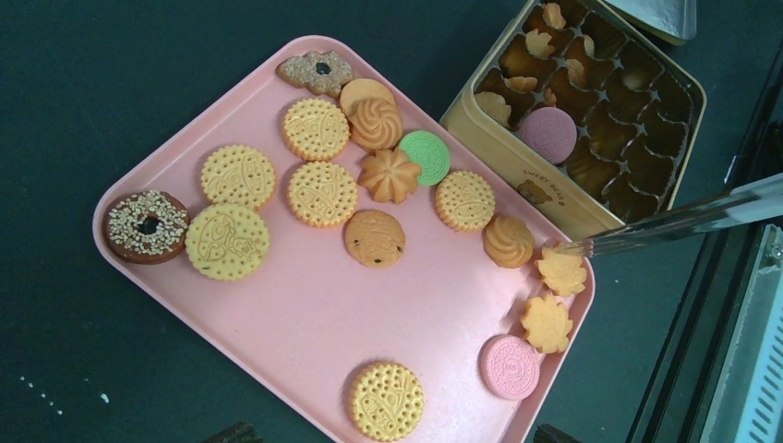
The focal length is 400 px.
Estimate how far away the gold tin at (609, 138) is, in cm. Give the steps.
Actual size ≈ 18.2 cm
Edges: (496, 42), (675, 194)
Apparent size = √((675 - 496)² + (194 - 42)²) = 235 px
Distance from the camera = focal length × actual size / apparent size = 400 × 18.2 / 235 = 31.0 cm
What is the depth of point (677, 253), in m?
0.369
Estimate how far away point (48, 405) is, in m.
0.212
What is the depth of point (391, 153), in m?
0.291
